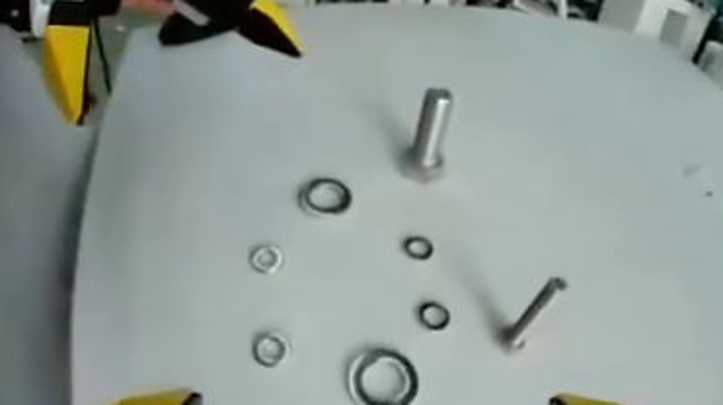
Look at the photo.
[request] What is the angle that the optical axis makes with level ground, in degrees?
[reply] roughly 45°
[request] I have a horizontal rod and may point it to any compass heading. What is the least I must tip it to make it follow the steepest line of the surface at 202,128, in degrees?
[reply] roughly 0°
